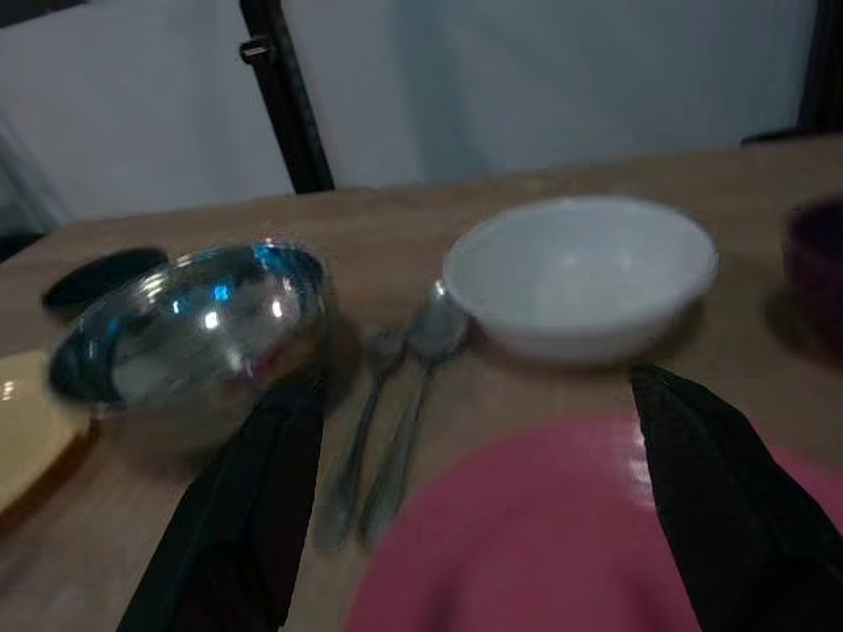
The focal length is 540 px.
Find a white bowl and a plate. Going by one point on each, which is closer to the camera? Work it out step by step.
White bowl: at (572, 279), depth ≈ 35.8 cm
Plate: at (536, 536), depth ≈ 21.0 cm
Comparison: 21.0 < 35.8
Closer to the camera: plate
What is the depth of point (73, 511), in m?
0.318
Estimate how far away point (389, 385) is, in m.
0.333
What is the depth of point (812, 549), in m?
0.062
